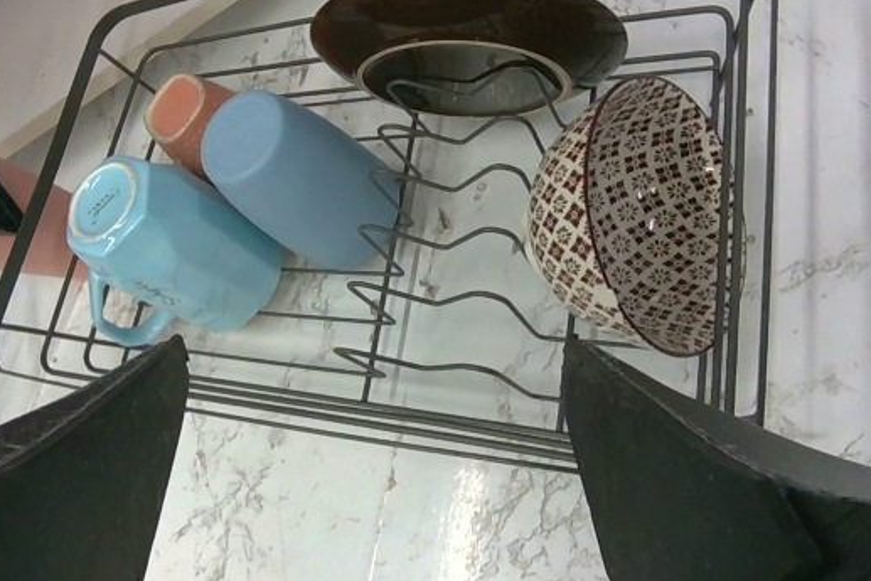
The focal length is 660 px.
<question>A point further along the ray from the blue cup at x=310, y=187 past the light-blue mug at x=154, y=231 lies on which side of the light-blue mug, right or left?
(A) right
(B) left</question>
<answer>(B) left</answer>
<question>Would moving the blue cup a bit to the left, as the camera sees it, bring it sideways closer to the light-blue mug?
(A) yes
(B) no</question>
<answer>(A) yes</answer>
